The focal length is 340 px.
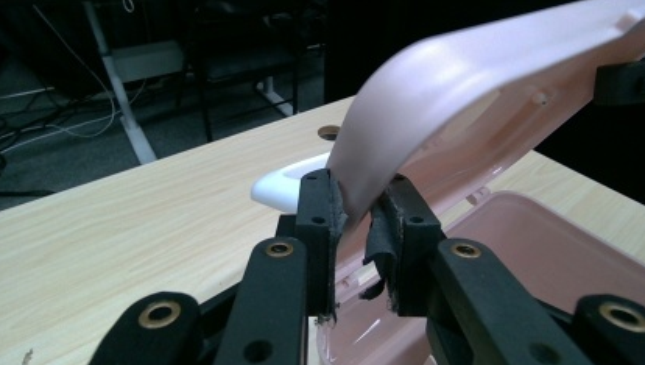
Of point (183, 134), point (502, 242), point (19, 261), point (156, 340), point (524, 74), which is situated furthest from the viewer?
point (183, 134)

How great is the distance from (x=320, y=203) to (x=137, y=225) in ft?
1.268

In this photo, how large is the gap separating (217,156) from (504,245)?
39.6cm

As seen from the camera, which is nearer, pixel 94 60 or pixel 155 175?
pixel 155 175

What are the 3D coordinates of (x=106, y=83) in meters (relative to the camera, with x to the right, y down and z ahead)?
(-1.081, -0.495, 1.685)

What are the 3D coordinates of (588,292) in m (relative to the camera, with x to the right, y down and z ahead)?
(0.209, 0.087, 0.263)

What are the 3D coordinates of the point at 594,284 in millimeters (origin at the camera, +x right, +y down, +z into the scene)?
(210, 79, 258)

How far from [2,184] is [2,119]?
21.08 inches

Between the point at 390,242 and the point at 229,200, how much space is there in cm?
38.5

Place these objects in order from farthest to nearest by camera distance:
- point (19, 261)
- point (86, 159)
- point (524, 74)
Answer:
1. point (86, 159)
2. point (19, 261)
3. point (524, 74)

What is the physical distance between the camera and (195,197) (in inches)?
17.46

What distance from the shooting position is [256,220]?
0.416 m

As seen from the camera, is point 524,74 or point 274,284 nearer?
point 274,284

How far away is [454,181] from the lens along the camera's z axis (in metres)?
0.231

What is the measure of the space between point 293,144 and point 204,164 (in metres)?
0.140

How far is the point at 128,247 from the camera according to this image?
37.7 cm

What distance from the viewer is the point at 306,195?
0.092 meters

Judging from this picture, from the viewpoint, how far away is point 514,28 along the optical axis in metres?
0.099

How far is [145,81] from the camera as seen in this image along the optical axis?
5.634 ft

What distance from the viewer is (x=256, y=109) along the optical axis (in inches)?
71.97

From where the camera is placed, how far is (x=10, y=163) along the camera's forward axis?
1404mm

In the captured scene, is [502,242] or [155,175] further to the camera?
[155,175]
